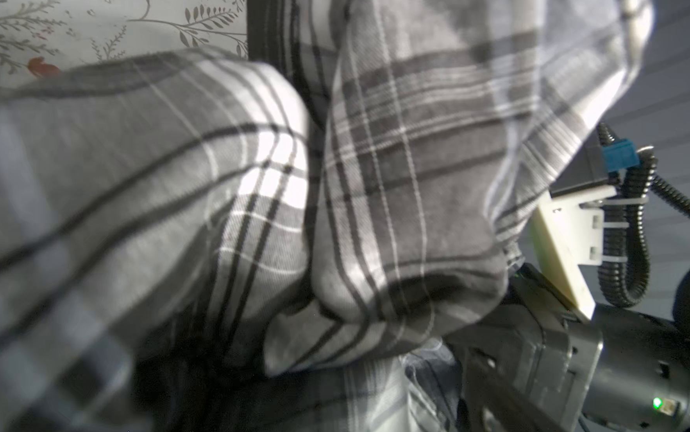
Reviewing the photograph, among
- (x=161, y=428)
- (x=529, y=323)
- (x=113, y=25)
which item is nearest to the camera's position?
(x=161, y=428)

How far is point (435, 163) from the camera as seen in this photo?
0.204ft

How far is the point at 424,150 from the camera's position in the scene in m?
0.06

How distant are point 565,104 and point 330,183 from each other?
5.9cm

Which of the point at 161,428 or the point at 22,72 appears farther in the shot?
the point at 22,72

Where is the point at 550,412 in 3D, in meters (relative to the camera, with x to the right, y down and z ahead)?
(0.082, 0.073, 0.108)

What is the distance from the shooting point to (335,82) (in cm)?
6.5

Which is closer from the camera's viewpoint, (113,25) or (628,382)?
(628,382)

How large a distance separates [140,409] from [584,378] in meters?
0.15

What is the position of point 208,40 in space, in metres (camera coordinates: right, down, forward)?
(-0.100, -0.120, 0.188)

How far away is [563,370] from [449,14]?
116mm

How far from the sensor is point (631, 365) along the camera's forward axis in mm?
124

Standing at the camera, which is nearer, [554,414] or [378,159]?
[378,159]

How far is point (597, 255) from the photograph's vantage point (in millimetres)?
138

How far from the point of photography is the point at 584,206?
0.441ft

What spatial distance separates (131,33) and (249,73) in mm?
155

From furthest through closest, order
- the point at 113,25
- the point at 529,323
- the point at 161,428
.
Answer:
1. the point at 113,25
2. the point at 529,323
3. the point at 161,428

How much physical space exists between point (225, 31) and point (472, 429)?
0.27m

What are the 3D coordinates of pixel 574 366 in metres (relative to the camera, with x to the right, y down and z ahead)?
(0.089, 0.055, 0.106)

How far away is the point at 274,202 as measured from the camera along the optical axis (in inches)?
2.50

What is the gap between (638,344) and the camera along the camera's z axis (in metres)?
0.13

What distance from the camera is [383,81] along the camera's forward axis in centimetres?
6.0

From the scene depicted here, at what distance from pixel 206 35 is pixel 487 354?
248 mm
